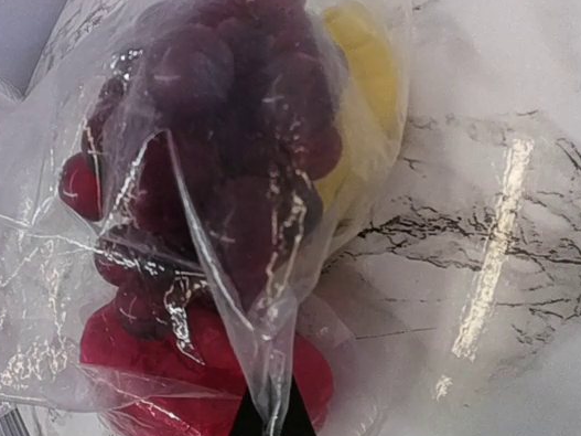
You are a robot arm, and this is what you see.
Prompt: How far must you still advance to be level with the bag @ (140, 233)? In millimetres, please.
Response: 19

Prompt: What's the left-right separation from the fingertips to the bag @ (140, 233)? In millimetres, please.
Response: left by 31

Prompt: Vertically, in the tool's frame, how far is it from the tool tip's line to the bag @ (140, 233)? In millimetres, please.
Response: up by 39

